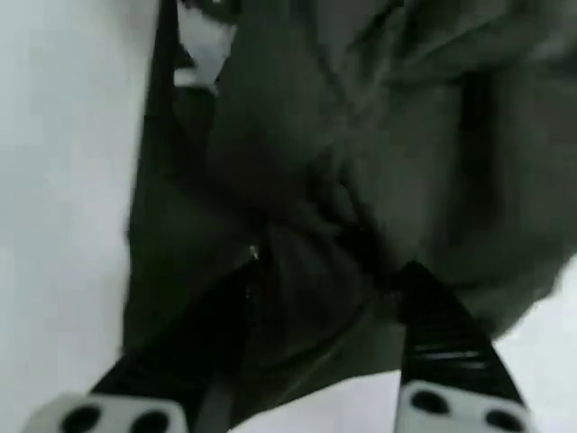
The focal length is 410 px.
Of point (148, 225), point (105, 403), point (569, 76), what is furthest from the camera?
point (148, 225)

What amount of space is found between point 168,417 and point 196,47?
11.2cm

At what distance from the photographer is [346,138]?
0.127 m

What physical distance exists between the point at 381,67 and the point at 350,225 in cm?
5.0

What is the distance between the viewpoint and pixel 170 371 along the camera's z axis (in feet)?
0.283

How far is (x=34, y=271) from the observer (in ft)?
0.548

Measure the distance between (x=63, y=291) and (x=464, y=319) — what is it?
0.150 meters

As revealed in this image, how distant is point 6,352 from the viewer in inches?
6.96

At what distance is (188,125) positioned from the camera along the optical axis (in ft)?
0.460

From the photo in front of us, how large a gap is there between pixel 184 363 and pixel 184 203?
0.218 ft

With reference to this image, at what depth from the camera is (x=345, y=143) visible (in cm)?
12.7

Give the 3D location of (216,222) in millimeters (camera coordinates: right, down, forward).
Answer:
(-25, 2, 142)

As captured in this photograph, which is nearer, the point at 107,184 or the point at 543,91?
the point at 543,91

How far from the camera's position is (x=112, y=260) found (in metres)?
0.160

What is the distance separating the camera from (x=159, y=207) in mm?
145

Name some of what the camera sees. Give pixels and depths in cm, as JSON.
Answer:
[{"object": "crumpled dark shirt", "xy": [361, 136], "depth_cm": 12.9}]

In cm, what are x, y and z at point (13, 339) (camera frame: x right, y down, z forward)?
(-11.8, 5.3, 17.5)

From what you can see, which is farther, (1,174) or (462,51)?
(1,174)
